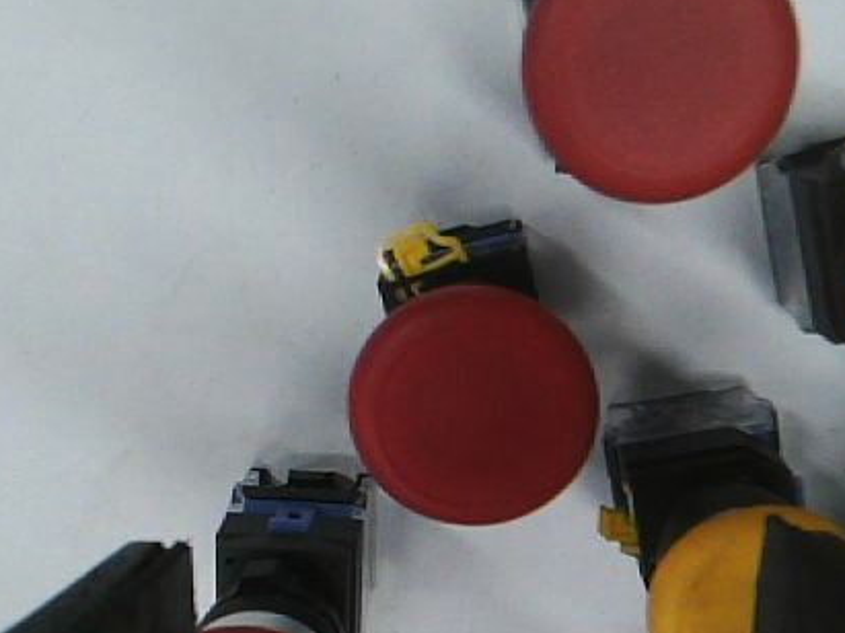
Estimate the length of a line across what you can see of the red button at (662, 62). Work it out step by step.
Physical size ≈ 3.8 cm
Opposite edges: (523, 62), (796, 62)
Apparent size = 796 - 523 = 273 px
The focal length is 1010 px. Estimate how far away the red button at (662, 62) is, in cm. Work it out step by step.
Distance = focal length × physical size / apparent size = 1010 × 3.8 / 273 = 14.1 cm
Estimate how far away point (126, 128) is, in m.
0.216
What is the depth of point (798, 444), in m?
0.237
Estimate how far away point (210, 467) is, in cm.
23.9
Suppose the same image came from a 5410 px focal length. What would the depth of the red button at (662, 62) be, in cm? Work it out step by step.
Distance = focal length × physical size / apparent size = 5410 × 3.8 / 273 = 75.3 cm
